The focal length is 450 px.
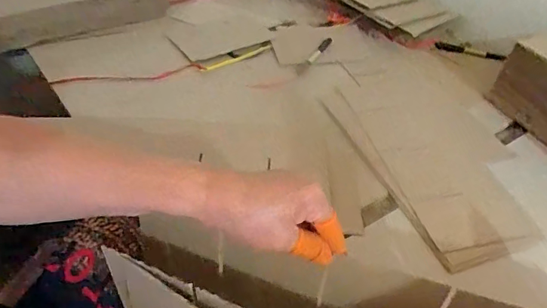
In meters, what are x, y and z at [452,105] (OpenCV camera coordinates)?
(0.307, -0.084, 0.767)

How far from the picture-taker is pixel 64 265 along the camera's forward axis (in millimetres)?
445

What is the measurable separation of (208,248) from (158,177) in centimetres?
13.7

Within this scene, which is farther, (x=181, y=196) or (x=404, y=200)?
(x=404, y=200)

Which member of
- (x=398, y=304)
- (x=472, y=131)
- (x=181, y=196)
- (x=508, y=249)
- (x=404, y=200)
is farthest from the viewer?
(x=472, y=131)

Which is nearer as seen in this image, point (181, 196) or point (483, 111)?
point (181, 196)

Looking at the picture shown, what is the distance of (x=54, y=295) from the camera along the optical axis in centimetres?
43.5

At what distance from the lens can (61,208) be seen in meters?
0.326

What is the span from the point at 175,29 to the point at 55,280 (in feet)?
1.752

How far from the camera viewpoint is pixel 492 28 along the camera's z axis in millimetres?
868

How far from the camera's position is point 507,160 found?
678 mm

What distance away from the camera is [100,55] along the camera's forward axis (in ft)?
2.581

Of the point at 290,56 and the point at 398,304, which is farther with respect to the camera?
the point at 290,56

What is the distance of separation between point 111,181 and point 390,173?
17.11 inches

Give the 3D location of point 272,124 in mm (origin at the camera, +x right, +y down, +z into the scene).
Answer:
(-1, -48, 722)

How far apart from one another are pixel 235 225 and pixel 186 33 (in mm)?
609

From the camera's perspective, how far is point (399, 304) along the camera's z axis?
37.3 cm

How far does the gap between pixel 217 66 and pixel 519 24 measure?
22.45 inches

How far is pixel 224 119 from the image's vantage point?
2.392 ft

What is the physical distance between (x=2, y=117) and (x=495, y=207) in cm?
57.4

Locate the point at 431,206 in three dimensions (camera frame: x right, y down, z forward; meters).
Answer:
(0.212, 0.070, 0.598)

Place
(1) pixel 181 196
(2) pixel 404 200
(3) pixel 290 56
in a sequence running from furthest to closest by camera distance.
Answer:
(3) pixel 290 56 → (2) pixel 404 200 → (1) pixel 181 196

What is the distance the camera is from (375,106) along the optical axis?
74.2cm
